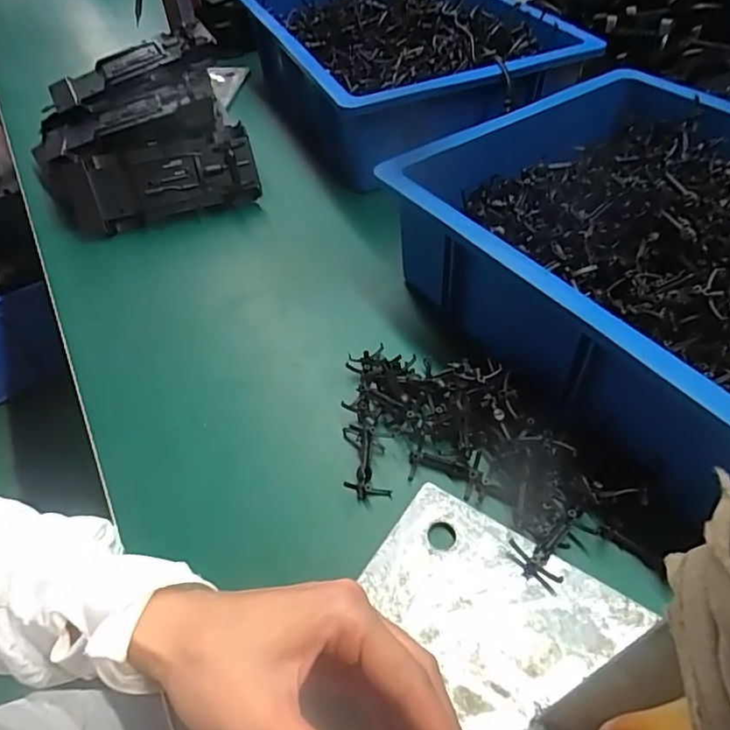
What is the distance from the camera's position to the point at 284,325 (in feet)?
1.579

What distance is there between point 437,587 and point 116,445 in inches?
10.03

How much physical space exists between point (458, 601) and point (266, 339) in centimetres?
26.5

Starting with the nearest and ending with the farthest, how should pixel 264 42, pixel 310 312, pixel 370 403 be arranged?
pixel 370 403 → pixel 310 312 → pixel 264 42

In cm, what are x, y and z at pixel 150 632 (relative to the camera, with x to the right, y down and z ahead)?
(-9.4, 11.7, 23.6)

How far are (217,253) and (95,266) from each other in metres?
0.131

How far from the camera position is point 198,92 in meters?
0.589

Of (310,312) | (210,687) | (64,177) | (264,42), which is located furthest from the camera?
(264,42)

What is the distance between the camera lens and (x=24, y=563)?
0.896ft

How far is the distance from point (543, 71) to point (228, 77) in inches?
20.63

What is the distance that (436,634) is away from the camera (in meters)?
0.306

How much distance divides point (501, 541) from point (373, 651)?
0.137m

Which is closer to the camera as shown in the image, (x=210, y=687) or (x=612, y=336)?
(x=210, y=687)

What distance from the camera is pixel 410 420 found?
0.390 m

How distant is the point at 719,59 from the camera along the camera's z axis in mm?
639

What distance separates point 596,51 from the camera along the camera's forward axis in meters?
0.598

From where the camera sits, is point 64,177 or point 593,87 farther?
point 64,177

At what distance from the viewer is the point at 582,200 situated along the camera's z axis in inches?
17.13

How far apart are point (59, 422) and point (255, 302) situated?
52.75 inches

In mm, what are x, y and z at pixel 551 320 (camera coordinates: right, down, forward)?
(123, -29, 357)

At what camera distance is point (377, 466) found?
0.389 m

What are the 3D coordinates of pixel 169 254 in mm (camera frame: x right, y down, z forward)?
(-211, -120, 578)

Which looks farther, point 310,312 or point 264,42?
point 264,42
